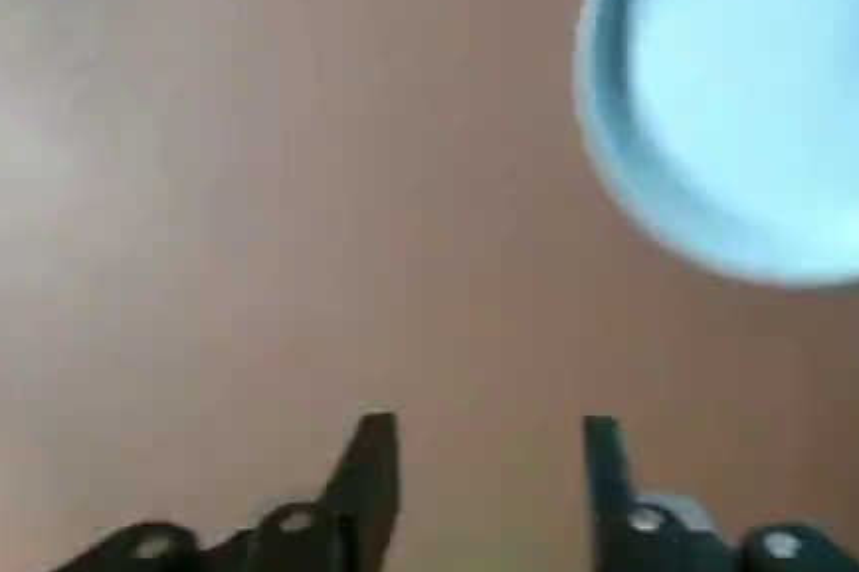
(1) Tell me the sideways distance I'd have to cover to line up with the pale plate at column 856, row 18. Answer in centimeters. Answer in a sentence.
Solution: The side-to-side move that centers the gripper on the pale plate at column 856, row 18 is 12.5 cm right.
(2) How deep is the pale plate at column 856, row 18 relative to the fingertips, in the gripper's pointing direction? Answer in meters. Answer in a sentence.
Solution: Along where the gripper points, the separation between its tips and the pale plate at column 856, row 18 is 0.136 m.
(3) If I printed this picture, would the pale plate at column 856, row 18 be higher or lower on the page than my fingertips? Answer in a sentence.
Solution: The pale plate at column 856, row 18 is higher in the picture.
